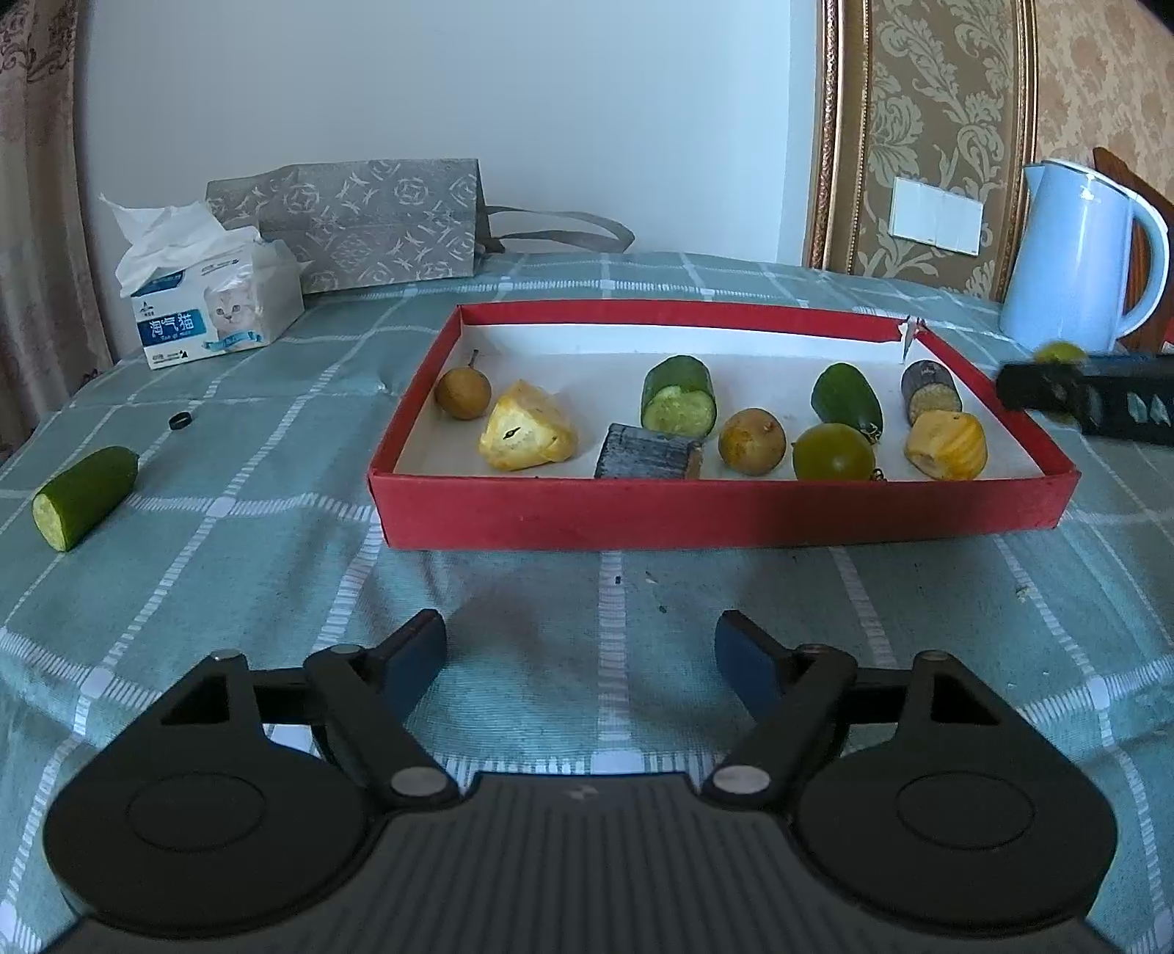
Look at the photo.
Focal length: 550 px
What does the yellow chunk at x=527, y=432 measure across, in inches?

Roughly 1.5 in.

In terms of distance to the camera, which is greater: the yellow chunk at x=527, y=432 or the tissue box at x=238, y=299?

The tissue box is the farther one.

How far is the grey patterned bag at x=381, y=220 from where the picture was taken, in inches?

Its depth is about 17.5 in.

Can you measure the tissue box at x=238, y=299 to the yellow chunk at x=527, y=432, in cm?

roughly 30.0 cm

